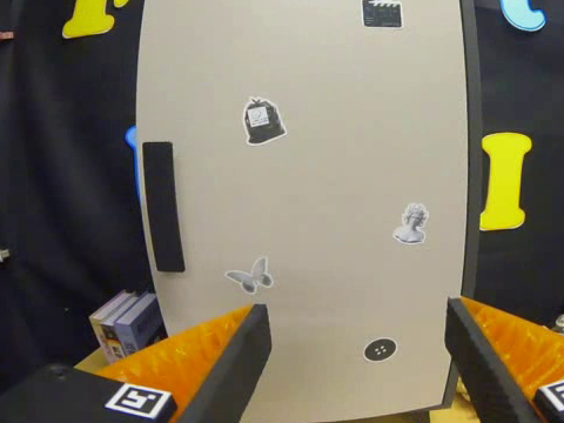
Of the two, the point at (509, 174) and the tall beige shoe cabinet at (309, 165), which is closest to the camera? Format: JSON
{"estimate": "tall beige shoe cabinet at (309, 165)"}
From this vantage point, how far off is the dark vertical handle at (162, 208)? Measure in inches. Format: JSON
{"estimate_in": 12}
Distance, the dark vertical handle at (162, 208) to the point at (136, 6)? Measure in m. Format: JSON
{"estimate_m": 0.78}
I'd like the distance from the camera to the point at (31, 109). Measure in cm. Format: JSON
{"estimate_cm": 83}
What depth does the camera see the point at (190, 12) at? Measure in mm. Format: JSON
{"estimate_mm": 277}
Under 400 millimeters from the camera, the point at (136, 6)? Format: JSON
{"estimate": false}
